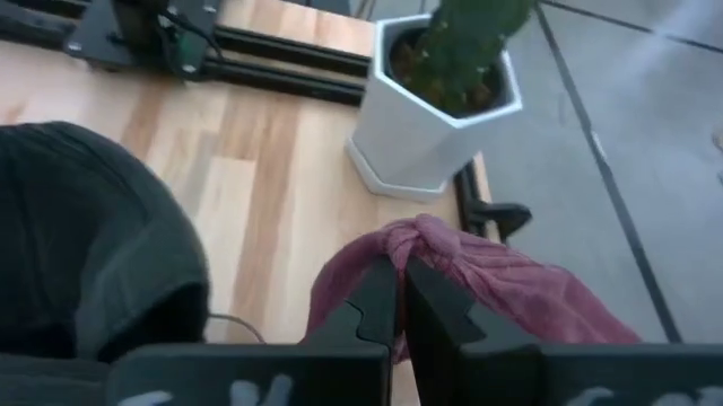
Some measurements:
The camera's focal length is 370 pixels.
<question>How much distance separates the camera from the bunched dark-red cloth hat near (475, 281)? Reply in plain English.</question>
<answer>4.7 in or so.</answer>
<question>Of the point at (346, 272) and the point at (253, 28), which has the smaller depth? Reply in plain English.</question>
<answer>It looks like the point at (346, 272) is nearer.</answer>
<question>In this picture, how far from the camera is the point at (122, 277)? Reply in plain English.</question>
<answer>Depth: 5.1 in.</answer>
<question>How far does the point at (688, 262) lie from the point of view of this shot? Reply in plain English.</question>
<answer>About 68.1 in from the camera.</answer>
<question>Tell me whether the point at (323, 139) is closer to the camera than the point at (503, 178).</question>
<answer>Yes</answer>
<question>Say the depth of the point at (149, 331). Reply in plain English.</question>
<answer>The depth is 5.2 in.</answer>
